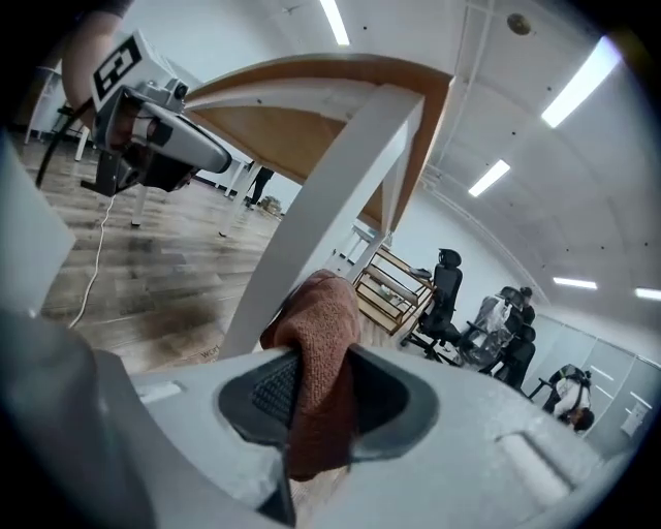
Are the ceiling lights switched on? Yes, they are on.
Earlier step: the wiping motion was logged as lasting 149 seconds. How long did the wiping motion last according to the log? 149 seconds.
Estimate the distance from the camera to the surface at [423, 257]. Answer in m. 3.63
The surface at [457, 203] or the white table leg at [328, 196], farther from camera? surface at [457, 203]
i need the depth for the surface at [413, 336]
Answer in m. 1.70
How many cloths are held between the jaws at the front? There is one cloth held between the jaws.
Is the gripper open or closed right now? The gripper is closed on a brown cloth.
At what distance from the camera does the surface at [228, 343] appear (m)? 0.19
